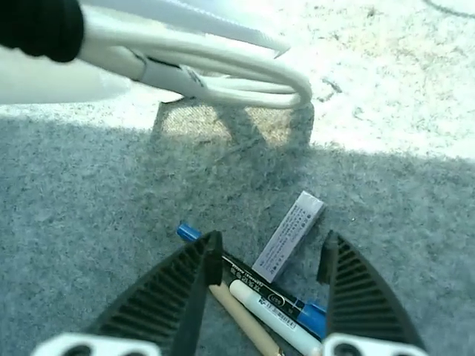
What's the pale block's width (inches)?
0.7
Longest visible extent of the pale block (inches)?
2.4
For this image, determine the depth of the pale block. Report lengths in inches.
8.4
